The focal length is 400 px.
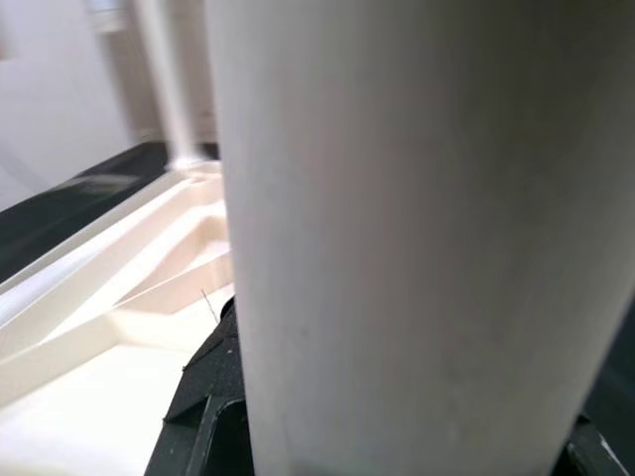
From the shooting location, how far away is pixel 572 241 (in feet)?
0.146

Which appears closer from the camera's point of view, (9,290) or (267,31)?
(267,31)

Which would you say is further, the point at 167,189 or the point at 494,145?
the point at 167,189

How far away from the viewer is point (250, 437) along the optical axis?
6.4 cm

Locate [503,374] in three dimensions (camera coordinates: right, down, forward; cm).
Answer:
(2.3, 1.8, 5.0)

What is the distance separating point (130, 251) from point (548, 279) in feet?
1.285

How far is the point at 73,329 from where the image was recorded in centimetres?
27.1

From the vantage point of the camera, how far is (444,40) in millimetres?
37

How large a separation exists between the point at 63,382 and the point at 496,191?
30.3 cm

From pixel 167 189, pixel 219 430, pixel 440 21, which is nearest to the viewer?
pixel 440 21

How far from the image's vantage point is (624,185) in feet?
0.144

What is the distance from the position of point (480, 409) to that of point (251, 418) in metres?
0.034

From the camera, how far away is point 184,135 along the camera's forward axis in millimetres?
512

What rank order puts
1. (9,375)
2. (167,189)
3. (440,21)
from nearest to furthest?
(440,21), (9,375), (167,189)

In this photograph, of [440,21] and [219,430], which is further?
[219,430]

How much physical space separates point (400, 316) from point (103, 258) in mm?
380

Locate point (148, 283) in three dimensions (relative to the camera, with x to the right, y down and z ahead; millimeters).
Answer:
(-142, 42, 336)

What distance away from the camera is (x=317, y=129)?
1.66 inches

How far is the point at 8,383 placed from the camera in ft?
0.819

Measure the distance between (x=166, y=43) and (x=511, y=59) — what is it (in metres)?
0.508

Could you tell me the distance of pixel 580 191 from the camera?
0.043 meters

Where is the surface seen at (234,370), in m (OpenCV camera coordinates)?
(-0.014, 0.023, 0.067)

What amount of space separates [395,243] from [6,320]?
0.348 metres
